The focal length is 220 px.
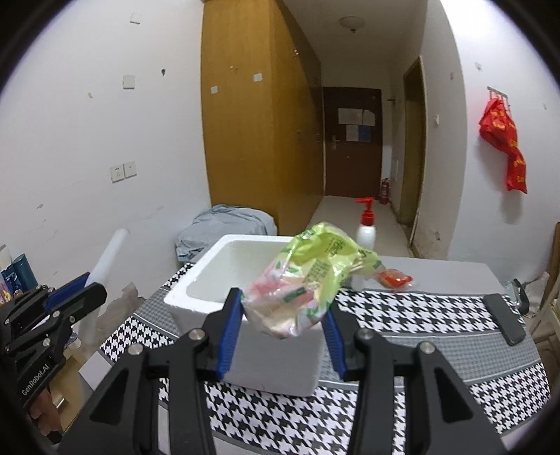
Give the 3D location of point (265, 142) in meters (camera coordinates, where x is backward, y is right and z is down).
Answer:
(-1.361, -0.105, -0.649)

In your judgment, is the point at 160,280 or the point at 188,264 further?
the point at 160,280

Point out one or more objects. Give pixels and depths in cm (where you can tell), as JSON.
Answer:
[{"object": "open foam box", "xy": [224, 277], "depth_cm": 31.9}, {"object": "houndstooth tablecloth", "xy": [403, 315], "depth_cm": 35.6}, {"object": "small red packet", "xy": [396, 278], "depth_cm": 42.7}, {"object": "pump bottle", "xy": [366, 228], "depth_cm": 39.4}, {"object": "black phone", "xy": [504, 319]}]

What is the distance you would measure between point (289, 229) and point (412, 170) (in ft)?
5.970

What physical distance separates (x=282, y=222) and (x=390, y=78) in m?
3.198

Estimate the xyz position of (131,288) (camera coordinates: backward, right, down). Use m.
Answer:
(-1.006, -0.866, 0.291)

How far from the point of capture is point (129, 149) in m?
0.889

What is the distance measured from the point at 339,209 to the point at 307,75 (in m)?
2.012

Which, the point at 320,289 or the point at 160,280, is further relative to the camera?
the point at 160,280

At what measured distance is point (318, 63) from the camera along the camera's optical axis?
2.642 m

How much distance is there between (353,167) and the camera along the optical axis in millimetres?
3543

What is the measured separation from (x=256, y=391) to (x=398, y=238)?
247.1cm

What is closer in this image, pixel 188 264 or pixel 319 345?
pixel 319 345

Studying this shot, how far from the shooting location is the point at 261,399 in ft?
0.782

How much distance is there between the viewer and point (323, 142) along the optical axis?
11.555 feet

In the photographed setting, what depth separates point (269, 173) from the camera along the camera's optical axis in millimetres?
1450

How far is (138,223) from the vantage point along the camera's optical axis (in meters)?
1.041

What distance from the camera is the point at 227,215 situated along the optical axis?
1553 millimetres
